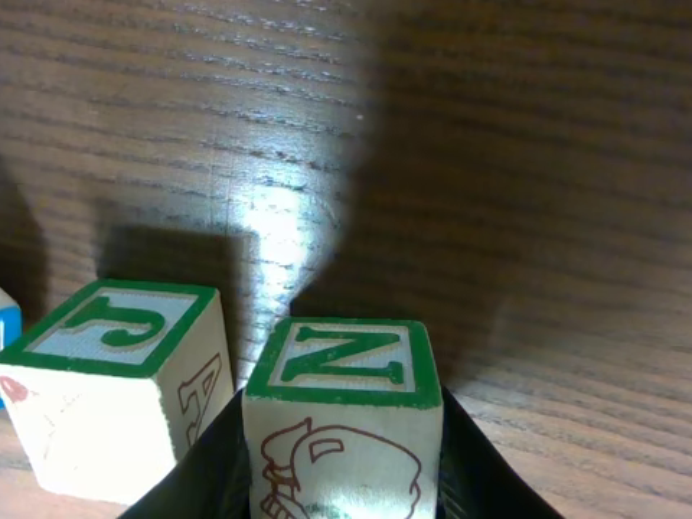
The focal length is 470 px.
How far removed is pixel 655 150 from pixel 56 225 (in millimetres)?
110

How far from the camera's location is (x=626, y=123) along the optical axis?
73mm

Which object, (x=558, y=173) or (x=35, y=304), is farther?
(x=35, y=304)

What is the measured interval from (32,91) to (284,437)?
76 millimetres

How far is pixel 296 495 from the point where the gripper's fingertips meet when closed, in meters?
0.020

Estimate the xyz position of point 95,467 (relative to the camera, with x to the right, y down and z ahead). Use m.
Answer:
(-0.045, 0.037, 0.082)

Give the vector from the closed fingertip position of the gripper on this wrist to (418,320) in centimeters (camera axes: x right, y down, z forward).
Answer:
(1.7, -2.2, -0.2)

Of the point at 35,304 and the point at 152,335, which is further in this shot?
the point at 35,304

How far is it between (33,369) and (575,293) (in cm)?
9.4

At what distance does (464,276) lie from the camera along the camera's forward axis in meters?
0.087

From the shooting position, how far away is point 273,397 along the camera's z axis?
2.78 inches

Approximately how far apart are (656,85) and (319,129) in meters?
0.052

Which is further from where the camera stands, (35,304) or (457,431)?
(35,304)

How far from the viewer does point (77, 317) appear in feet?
0.282

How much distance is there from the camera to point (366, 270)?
89 millimetres

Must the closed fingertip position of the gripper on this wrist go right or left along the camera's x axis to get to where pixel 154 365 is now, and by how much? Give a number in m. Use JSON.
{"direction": "left", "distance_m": 0.029}

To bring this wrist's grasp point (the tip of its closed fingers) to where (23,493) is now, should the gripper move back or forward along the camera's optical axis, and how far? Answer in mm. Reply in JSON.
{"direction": "forward", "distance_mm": 42}

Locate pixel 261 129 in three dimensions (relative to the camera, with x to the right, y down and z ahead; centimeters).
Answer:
(-1.5, -2.3, 8.1)

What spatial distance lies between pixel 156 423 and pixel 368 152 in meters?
0.057

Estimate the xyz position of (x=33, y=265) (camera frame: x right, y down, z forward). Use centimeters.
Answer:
(-6.8, 0.1, 10.0)

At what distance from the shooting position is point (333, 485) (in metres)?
0.074

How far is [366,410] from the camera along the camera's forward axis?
0.069 meters

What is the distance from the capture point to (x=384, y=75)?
0.074 m

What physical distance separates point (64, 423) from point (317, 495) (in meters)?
0.045

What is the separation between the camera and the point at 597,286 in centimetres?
8.5
